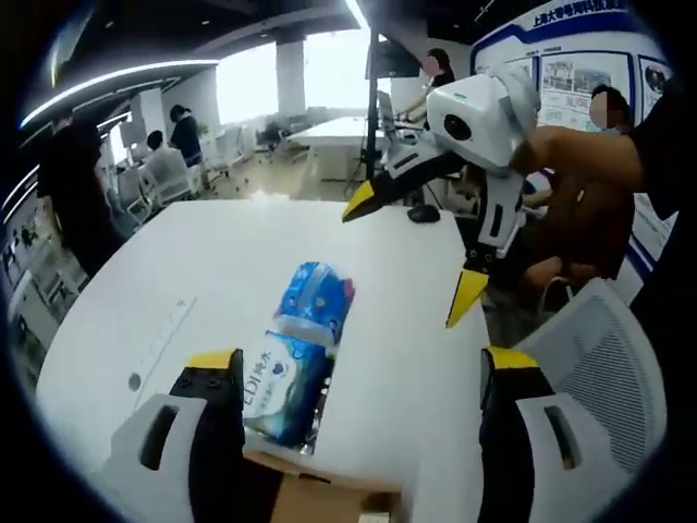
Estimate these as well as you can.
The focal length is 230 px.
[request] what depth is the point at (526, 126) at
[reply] 11.0 cm
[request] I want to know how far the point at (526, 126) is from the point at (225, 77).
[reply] 587.3 cm
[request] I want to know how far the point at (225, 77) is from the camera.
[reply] 337.5 cm
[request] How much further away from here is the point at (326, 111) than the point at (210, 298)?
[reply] 342.7 cm
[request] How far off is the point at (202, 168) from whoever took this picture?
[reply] 239.2 cm
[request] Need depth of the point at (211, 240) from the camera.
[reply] 55.9 cm
